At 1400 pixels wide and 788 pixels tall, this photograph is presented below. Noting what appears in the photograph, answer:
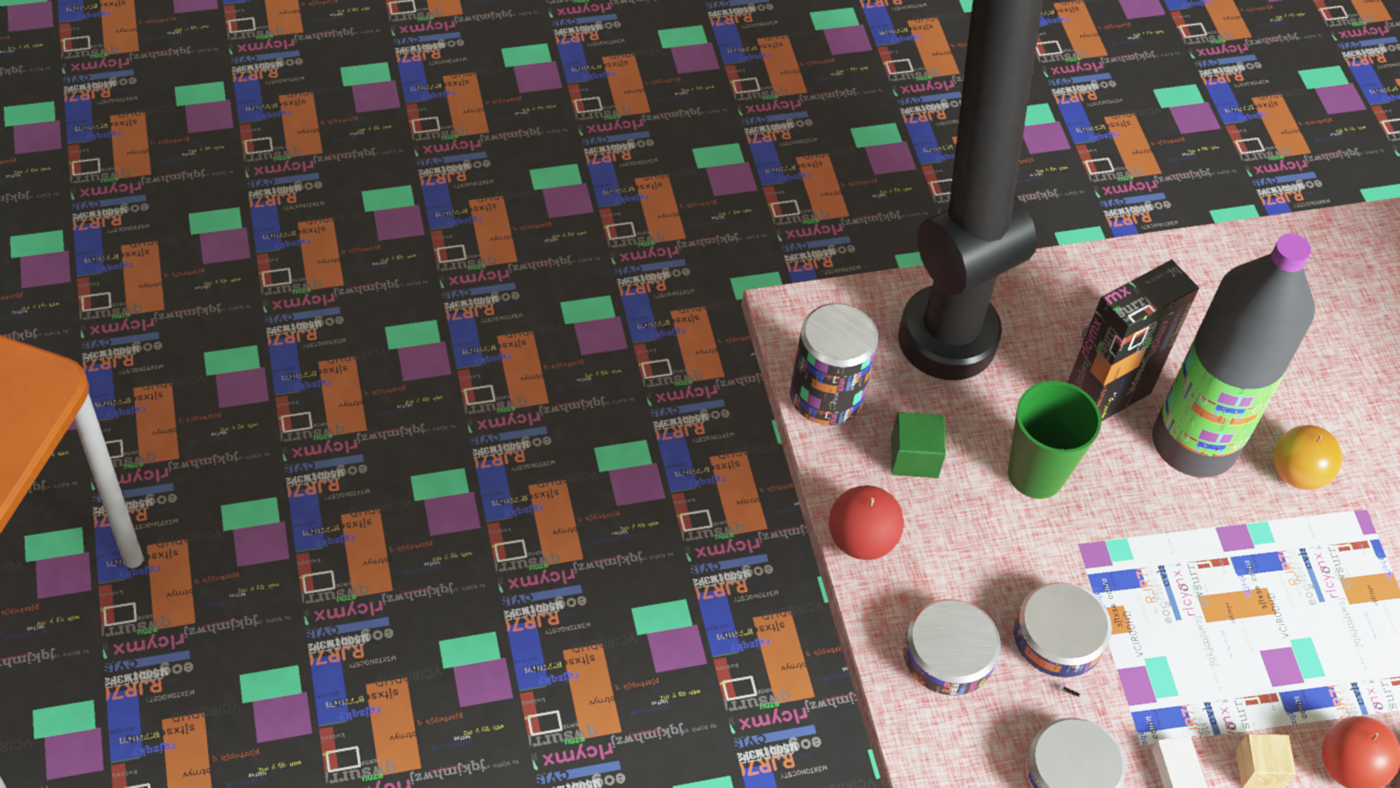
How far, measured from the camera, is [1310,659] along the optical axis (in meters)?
1.856

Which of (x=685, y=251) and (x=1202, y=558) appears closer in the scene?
(x=1202, y=558)

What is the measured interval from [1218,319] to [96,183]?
6.807ft

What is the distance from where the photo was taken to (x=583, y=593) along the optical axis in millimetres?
2891

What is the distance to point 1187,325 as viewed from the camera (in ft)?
6.777

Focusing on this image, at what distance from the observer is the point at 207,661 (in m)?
2.791

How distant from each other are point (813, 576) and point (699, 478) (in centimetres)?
23.4

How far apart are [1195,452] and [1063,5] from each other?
1876 mm

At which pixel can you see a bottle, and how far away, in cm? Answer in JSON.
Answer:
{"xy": [1236, 361], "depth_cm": 180.5}

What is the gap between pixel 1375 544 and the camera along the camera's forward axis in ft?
6.336

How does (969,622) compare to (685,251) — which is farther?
(685,251)

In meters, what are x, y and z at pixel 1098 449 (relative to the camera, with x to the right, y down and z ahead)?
(0.394, 0.055, 1.971)

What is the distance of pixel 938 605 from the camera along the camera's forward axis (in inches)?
71.70

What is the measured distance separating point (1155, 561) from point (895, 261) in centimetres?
142.5

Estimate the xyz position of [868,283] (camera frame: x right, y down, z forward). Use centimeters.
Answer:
(17.5, -11.5, 206.8)

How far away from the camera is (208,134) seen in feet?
10.909

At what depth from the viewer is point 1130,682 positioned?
6.003 feet

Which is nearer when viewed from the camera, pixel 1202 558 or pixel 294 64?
pixel 1202 558
